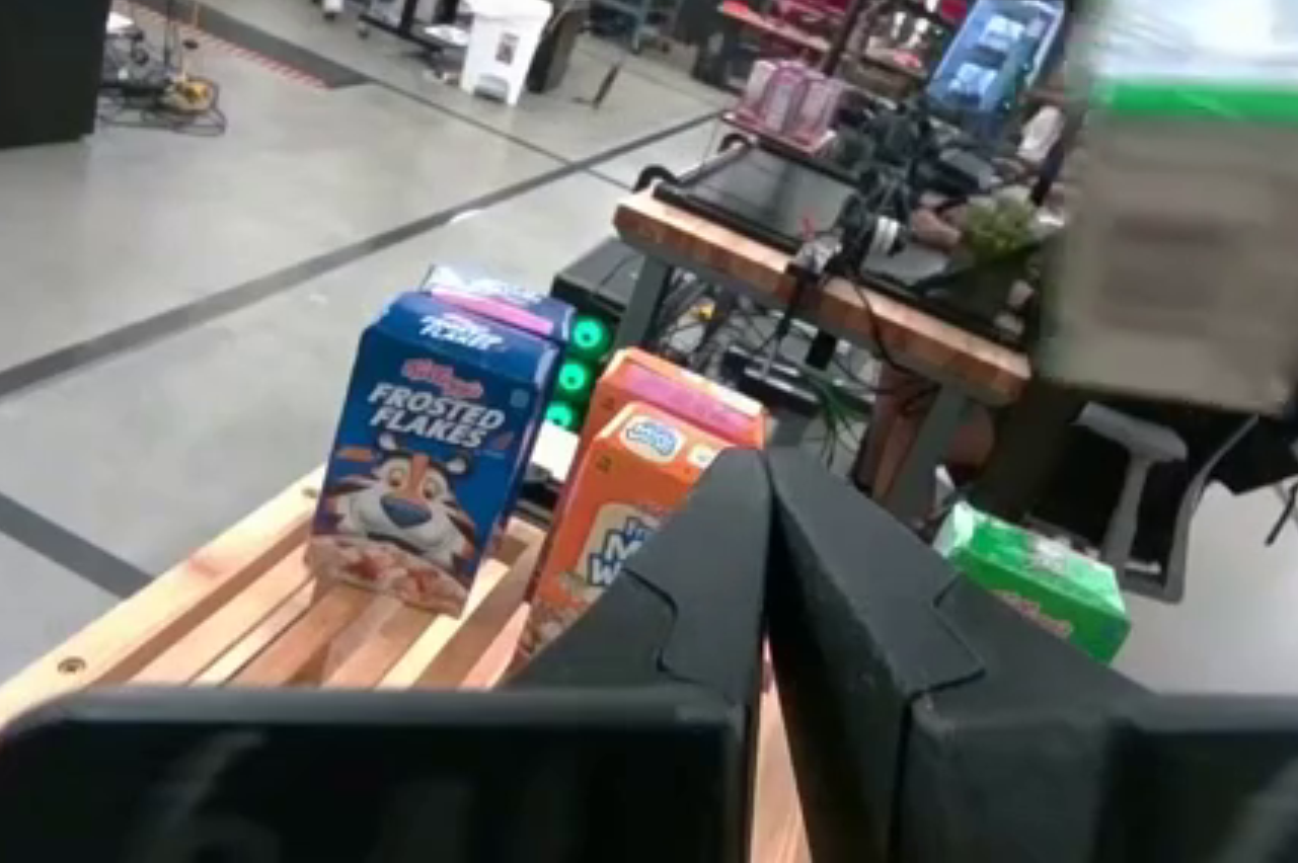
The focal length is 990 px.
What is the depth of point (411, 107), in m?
5.134
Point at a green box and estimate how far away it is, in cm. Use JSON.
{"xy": [1056, 584], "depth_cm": 37.8}
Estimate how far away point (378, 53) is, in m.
5.866
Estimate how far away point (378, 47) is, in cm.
594.3
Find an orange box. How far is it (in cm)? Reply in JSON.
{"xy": [652, 454], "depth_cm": 36.7}
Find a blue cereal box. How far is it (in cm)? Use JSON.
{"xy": [454, 372], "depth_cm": 39.0}
